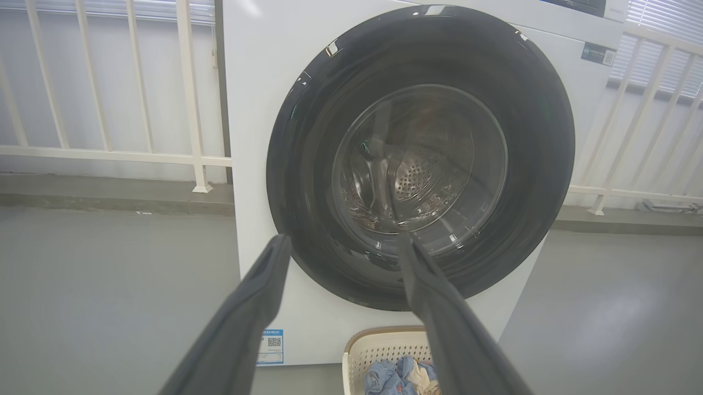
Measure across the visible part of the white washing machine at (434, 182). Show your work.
Real span ≈ 50.7 cm
Edges: (234, 182), (568, 182)
Span in pixels = 568 − 234 = 334 px
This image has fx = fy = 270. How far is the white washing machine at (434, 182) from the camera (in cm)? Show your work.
Distance = focal length × real span / span in pixels = 270 × 50.7 / 334 = 41.0 cm
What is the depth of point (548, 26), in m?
0.371
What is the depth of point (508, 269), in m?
0.468
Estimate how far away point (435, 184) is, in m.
0.487
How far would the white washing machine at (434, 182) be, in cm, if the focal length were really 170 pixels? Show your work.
Distance = focal length × real span / span in pixels = 170 × 50.7 / 334 = 25.8 cm
